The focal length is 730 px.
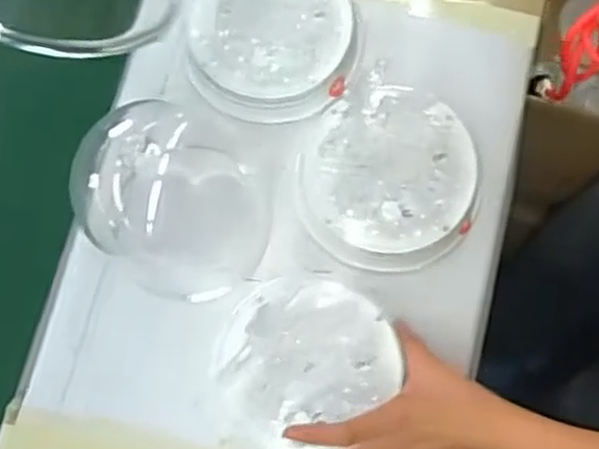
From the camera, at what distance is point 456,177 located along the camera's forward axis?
0.573 metres

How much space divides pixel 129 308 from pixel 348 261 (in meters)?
0.178

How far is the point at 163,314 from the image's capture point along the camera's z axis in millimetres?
590

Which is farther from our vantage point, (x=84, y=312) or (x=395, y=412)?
(x=84, y=312)

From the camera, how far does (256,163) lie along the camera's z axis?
0.619 meters

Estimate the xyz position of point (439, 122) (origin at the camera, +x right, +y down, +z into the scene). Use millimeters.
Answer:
(113, -82, 587)

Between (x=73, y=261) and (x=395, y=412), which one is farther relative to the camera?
(x=73, y=261)

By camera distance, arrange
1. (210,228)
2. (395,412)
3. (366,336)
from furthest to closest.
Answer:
(210,228)
(366,336)
(395,412)

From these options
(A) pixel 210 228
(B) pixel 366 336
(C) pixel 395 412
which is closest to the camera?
(C) pixel 395 412

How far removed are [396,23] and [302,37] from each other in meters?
0.099

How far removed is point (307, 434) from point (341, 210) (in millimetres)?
175

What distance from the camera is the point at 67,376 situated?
1.908 ft

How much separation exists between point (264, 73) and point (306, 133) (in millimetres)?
59

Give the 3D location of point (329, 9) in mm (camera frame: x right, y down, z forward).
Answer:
(25, -177, 612)

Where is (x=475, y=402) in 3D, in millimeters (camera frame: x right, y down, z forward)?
(121, 123, 496)

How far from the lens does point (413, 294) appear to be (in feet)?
1.918

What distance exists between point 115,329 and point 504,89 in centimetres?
38.3

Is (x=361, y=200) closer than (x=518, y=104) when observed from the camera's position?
Yes

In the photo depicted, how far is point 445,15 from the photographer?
2.121 ft

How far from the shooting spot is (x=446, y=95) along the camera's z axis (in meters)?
0.639

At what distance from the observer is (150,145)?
0.501m

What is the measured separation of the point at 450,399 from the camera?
0.498 m

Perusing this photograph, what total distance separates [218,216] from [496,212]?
23.1 centimetres
